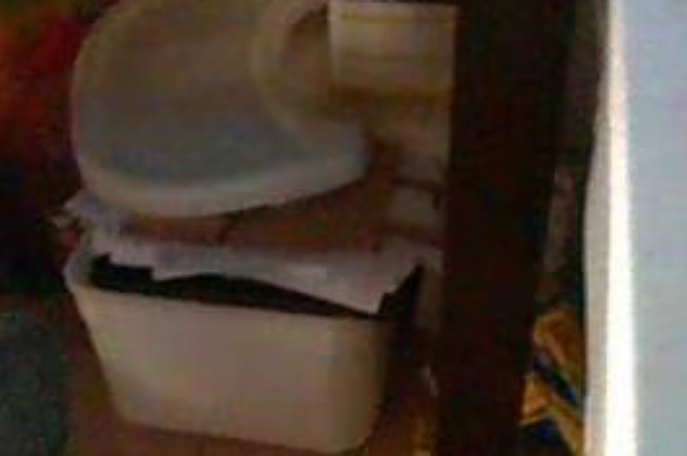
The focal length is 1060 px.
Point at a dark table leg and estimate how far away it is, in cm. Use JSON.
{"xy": [519, 14], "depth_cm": 50.6}
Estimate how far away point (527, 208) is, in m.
0.594
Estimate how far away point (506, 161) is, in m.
0.572
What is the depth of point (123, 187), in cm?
93.8
